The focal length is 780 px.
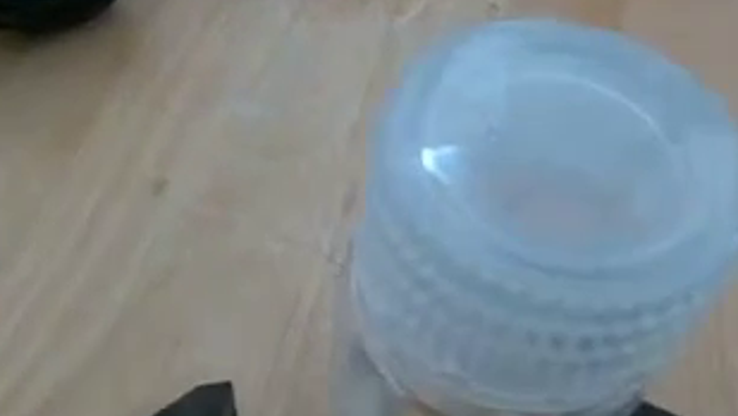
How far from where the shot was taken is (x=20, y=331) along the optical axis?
0.11 metres

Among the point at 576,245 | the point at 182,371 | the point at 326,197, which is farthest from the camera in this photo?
the point at 326,197

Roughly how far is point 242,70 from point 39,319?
0.06 m

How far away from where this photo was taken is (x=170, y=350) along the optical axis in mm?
112

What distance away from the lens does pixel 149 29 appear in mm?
150

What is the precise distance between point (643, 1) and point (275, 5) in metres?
0.08

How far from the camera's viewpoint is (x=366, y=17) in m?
0.16

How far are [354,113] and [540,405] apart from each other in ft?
0.27

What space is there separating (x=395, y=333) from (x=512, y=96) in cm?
2.4

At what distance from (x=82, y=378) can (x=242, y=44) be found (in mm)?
72

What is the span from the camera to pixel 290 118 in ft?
0.46

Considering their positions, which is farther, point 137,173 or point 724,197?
point 137,173

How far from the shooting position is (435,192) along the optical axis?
67mm

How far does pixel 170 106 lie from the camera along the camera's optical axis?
13.9 centimetres

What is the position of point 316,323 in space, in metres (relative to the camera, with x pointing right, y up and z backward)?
(-0.008, -0.018, -0.117)

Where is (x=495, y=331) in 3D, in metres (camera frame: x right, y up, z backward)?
(0.011, -0.011, -0.066)

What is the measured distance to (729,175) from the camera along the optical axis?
6.9cm

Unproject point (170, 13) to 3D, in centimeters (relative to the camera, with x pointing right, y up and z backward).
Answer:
(-3.9, 3.8, -15.3)

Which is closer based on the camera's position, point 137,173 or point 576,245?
point 576,245

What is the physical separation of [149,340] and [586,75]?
0.07 m

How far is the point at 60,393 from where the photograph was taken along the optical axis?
106 mm

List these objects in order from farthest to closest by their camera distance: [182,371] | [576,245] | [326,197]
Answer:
[326,197] → [182,371] → [576,245]
